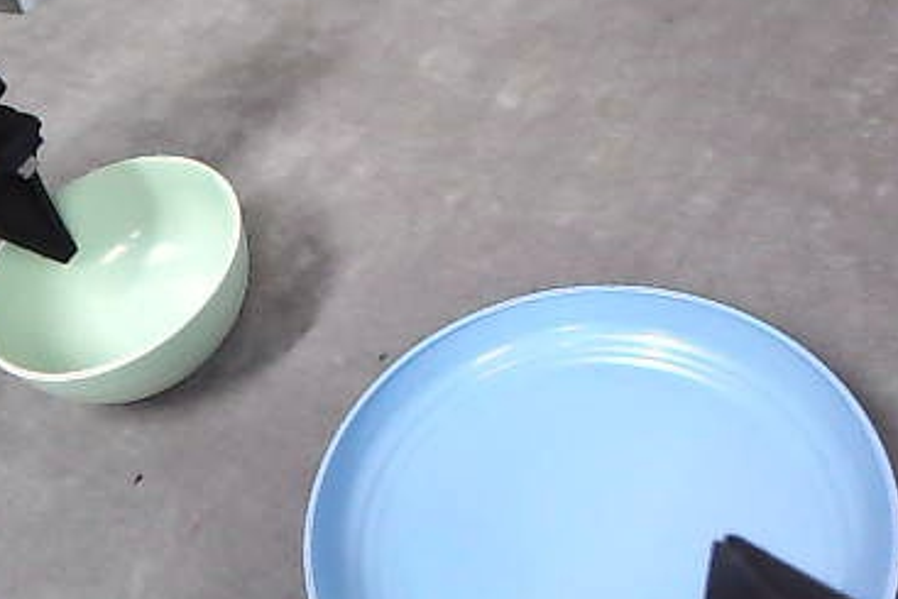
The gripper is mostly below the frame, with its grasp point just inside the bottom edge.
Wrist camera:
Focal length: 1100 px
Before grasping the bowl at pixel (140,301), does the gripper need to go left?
Yes.
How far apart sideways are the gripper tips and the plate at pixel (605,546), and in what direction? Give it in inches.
4.3 to the right
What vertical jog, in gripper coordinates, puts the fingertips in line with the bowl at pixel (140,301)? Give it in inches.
5.0 down
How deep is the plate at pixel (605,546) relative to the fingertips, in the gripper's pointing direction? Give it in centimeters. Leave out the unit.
23.3
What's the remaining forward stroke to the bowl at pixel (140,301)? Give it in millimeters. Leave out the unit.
421
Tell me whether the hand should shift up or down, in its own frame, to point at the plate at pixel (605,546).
down
